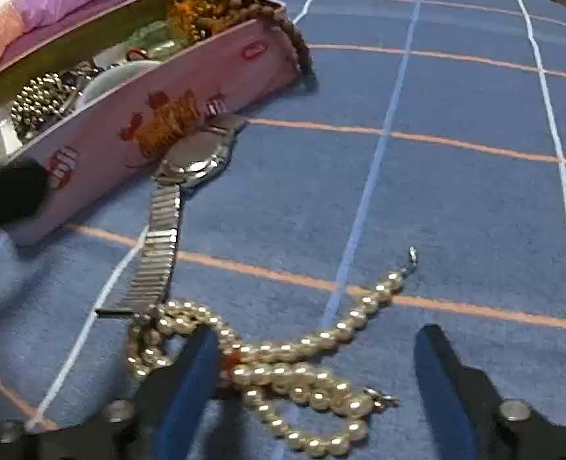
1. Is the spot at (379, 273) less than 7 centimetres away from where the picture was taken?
nope
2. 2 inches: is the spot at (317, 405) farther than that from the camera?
yep
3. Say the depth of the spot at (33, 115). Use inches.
The camera sees the spot at (33, 115) at a depth of 9 inches.
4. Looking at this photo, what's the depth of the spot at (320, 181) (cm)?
From where the picture was taken, the spot at (320, 181) is about 18 centimetres away.
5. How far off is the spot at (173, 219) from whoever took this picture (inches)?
The spot at (173, 219) has a depth from the camera of 7 inches.
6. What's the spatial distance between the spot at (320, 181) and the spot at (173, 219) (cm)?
Measured in 3D, the distance from the spot at (320, 181) to the spot at (173, 219) is 7 centimetres.
